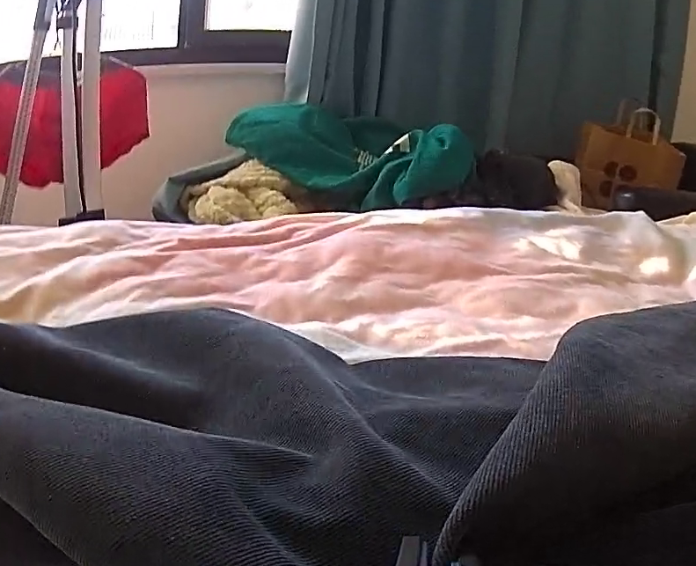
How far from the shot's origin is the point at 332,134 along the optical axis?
1.549 metres

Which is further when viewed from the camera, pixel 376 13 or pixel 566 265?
pixel 376 13

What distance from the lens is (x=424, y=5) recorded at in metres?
1.648

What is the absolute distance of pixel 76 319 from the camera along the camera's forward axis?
1.300 ft

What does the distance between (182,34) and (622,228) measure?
56.02 inches

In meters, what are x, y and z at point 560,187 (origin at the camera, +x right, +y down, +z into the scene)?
(0.480, -0.230, 1.450)

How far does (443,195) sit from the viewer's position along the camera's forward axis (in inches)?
54.24

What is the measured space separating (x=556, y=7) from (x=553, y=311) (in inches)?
63.33

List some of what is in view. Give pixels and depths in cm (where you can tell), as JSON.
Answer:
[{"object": "stand", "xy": [70, 115], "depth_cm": 110.9}, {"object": "dark grey garment", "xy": [168, 456]}, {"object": "brown paper bag", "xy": [630, 155], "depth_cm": 165.2}]

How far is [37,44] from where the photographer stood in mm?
1037

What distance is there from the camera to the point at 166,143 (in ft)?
5.498

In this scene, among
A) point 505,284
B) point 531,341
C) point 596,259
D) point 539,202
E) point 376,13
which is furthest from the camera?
point 376,13

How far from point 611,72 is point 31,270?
1.859m

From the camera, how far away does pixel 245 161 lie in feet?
5.016

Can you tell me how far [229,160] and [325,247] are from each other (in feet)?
3.442

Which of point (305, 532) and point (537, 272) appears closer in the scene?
point (305, 532)

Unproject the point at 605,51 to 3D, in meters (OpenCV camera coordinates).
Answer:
(0.763, -0.745, 1.833)

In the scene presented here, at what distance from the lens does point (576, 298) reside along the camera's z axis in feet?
1.569
